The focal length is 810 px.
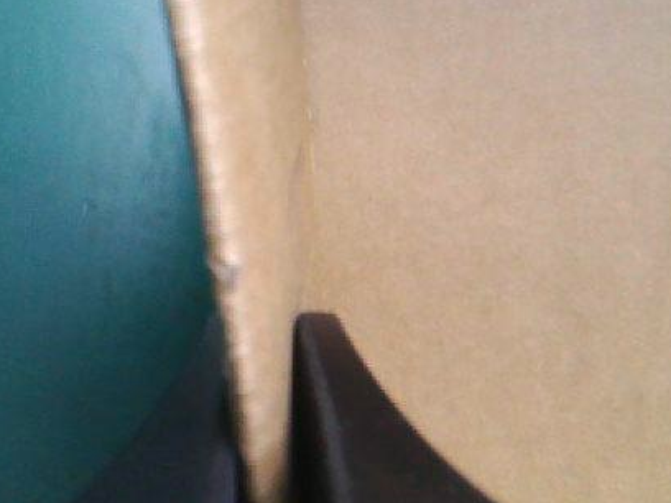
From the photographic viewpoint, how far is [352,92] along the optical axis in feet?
0.61

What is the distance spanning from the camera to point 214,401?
0.302 feet

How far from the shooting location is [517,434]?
0.666 ft

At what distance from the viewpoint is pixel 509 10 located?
0.598ft

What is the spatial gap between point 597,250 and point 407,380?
0.05 metres

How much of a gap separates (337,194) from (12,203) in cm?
11.5

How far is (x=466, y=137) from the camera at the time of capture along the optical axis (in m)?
0.19

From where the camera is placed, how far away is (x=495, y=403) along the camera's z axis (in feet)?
0.66

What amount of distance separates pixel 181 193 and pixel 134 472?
0.615ft

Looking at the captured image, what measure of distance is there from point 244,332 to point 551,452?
12.8 centimetres

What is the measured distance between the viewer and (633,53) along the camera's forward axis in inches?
7.34

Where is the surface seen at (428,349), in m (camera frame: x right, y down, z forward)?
(0.021, 0.023, 0.197)

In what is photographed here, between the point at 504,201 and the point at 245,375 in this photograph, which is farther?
the point at 504,201

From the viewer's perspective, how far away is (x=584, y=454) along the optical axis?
0.673ft

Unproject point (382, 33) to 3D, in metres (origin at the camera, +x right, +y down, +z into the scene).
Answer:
(0.011, -0.049, 0.182)

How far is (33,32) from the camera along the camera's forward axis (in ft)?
0.81

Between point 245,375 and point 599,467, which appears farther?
point 599,467

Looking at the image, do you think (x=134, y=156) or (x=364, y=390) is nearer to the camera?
(x=364, y=390)

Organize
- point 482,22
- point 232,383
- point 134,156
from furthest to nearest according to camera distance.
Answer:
point 134,156, point 482,22, point 232,383

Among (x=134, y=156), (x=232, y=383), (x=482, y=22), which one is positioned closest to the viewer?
(x=232, y=383)

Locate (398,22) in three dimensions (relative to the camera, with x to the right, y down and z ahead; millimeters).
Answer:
(14, -52, 182)

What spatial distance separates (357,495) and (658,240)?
0.468ft

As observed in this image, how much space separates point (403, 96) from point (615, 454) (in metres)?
0.10
